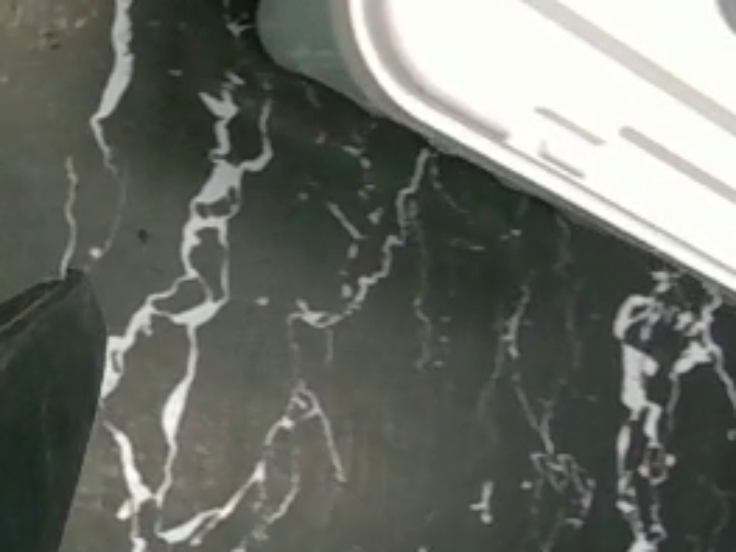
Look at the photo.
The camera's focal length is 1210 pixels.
- Is point x=74, y=233 located more distant from the camera compared to point x=631, y=533? Reply YES or NO.
= NO
- So how far is point x=345, y=166 from point x=524, y=169? Measure in inches. No need to be exact.
= 6
- Distance, point x=23, y=236 to point x=631, y=533? Measure in inches. No need to be exact.
= 11
